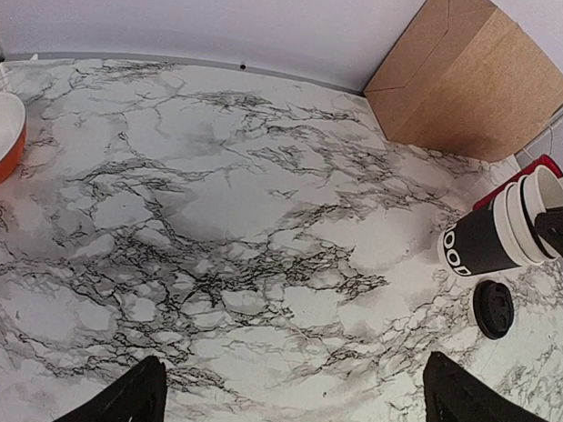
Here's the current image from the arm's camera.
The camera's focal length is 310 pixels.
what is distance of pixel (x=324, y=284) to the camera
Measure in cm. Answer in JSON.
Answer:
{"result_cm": 30.0}
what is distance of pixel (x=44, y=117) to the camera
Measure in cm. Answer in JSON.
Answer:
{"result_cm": 28.6}
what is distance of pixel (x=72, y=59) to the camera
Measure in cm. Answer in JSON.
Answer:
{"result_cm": 34.0}
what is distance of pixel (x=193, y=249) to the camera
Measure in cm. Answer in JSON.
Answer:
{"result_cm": 27.7}
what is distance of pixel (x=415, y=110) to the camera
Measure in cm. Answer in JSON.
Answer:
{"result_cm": 39.2}
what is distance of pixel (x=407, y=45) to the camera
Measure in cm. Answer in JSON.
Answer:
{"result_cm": 39.5}
